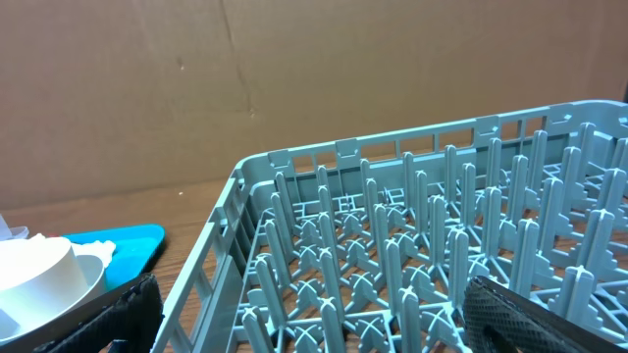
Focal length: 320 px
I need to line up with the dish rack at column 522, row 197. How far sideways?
Right: 23 centimeters
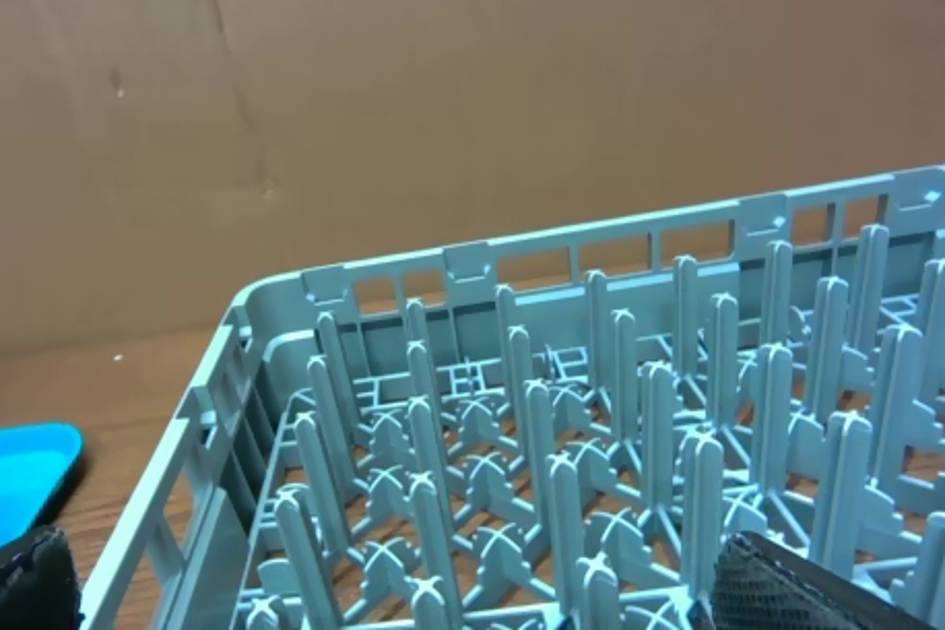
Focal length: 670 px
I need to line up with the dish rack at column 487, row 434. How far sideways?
Right: 6 centimeters
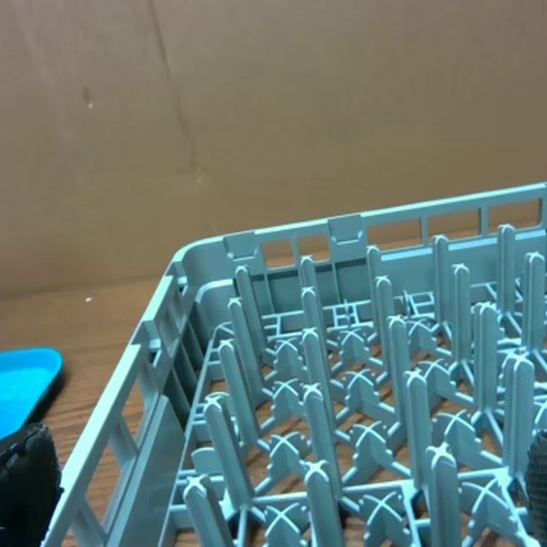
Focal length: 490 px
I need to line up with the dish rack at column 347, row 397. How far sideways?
Right: 4 centimeters
